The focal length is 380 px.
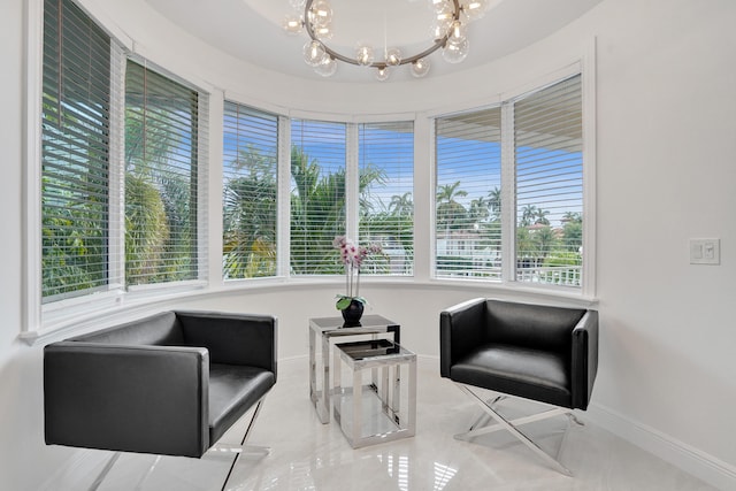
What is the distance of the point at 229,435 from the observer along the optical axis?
7.39ft

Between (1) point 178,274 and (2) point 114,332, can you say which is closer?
(2) point 114,332

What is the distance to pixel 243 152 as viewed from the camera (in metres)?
3.27

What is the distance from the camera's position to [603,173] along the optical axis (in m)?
2.41

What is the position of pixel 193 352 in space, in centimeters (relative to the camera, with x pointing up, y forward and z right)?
(-42, 151, -69)

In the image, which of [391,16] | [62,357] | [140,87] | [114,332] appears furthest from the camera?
[391,16]

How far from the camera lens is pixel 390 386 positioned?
112 inches

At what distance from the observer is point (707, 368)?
1876mm

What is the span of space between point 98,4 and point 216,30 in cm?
84

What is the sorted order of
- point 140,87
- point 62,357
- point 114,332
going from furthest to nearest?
1. point 140,87
2. point 114,332
3. point 62,357

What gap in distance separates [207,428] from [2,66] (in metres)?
1.61

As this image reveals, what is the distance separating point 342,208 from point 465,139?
4.27ft

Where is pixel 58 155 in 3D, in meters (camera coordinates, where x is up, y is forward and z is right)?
(0.42, 1.78, -1.46)

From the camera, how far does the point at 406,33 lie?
2.95m

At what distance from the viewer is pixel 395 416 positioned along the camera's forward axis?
247 cm

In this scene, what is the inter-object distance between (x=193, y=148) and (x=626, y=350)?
10.7 feet

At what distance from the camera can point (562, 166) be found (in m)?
2.76

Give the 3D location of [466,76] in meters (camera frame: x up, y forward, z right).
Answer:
(1.48, 3.32, 0.86)

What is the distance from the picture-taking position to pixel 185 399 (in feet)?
4.84

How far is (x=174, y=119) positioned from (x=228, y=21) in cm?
78

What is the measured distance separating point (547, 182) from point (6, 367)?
322 cm

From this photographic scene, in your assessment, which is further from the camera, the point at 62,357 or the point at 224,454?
the point at 224,454

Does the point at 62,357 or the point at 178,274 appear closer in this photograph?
the point at 62,357
